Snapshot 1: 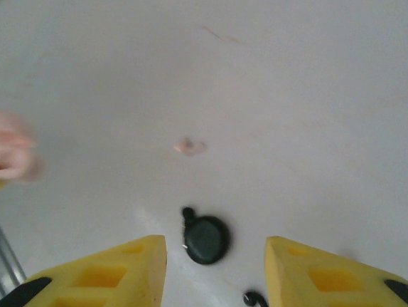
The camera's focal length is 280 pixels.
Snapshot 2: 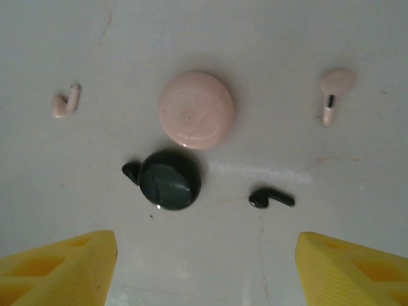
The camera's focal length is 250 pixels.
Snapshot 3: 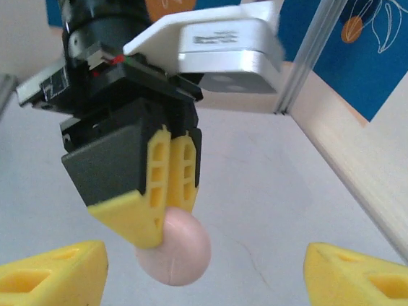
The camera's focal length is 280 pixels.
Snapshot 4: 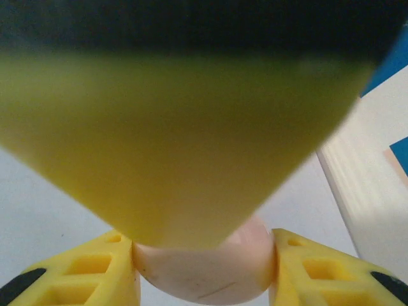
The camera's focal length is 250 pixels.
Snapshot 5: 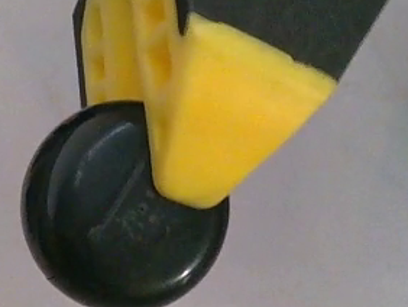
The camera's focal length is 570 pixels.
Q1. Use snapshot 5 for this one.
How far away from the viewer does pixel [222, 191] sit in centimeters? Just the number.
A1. 12.6

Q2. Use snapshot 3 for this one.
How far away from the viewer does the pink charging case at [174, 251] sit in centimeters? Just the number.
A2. 15.0

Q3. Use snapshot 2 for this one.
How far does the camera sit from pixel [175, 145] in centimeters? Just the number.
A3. 18.9

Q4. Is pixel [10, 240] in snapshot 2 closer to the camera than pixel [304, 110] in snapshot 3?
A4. yes

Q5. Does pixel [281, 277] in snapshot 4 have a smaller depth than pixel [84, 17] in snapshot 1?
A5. yes

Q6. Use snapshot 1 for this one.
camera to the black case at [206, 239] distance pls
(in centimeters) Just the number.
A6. 27.8

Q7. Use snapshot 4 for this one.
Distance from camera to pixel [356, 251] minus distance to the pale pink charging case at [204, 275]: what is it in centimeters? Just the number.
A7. 42.6

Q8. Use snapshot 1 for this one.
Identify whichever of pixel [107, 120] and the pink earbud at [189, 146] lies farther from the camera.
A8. pixel [107, 120]

